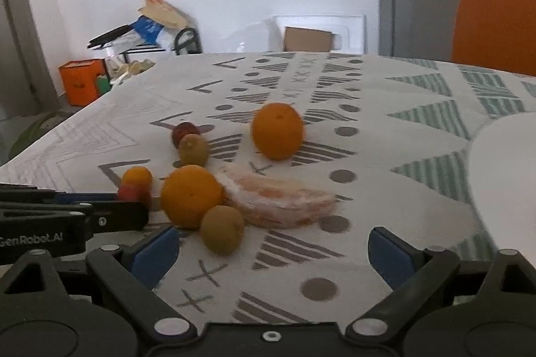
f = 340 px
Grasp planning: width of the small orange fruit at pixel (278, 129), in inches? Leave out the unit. 1.6
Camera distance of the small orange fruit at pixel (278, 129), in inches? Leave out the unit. 9.8
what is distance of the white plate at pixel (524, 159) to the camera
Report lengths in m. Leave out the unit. 0.195
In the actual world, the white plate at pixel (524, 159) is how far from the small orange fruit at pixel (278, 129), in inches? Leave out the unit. 7.4
